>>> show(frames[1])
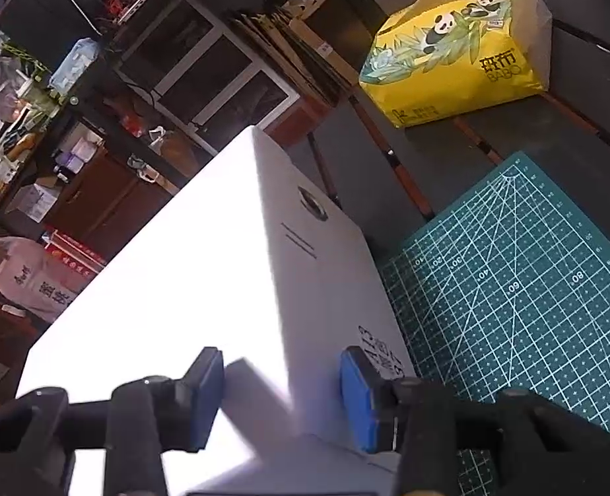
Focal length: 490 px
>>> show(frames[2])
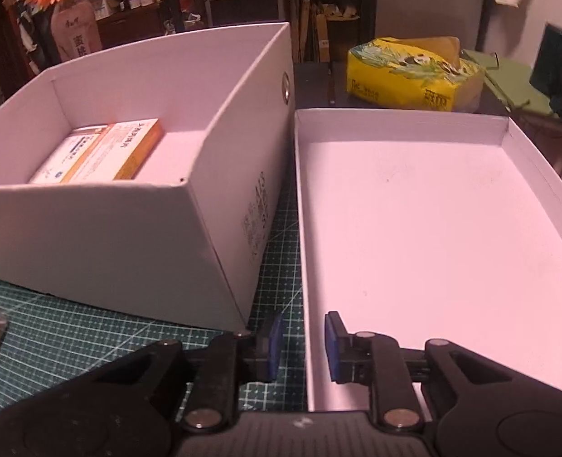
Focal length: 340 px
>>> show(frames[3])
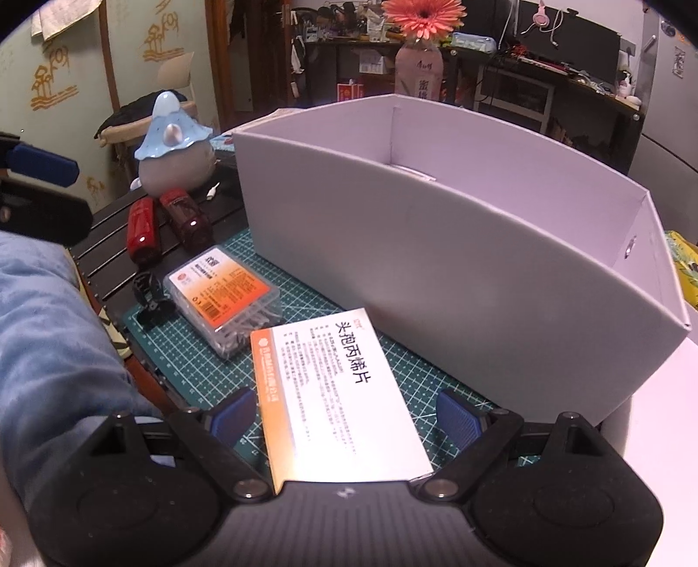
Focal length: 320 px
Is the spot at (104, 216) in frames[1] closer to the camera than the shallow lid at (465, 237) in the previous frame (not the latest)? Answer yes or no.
no

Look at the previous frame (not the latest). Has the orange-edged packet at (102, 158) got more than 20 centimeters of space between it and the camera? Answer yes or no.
yes

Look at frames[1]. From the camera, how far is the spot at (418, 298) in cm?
about 27.7 centimeters

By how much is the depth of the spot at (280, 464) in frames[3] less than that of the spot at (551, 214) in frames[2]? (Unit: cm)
7.5 centimeters

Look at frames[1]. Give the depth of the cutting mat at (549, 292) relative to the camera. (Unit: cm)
about 21.8 centimeters

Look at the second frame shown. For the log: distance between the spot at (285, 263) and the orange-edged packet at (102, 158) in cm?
about 21.7 centimeters

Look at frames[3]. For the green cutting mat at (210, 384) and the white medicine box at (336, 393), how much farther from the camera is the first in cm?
about 2.6 centimeters

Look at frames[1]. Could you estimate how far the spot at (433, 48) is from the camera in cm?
about 30.8 centimeters

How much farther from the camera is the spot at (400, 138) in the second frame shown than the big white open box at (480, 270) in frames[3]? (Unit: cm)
15.8 centimeters

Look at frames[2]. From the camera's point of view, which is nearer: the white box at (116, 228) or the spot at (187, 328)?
the white box at (116, 228)

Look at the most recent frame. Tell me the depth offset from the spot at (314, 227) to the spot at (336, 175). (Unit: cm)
about -3.8 centimeters

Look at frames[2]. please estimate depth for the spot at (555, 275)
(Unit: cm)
about 18.1 centimeters

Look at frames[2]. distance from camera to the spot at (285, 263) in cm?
about 22.0 centimeters

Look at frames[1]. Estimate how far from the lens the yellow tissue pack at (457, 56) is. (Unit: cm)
about 29.5 centimeters

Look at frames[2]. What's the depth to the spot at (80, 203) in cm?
about 12.0 centimeters

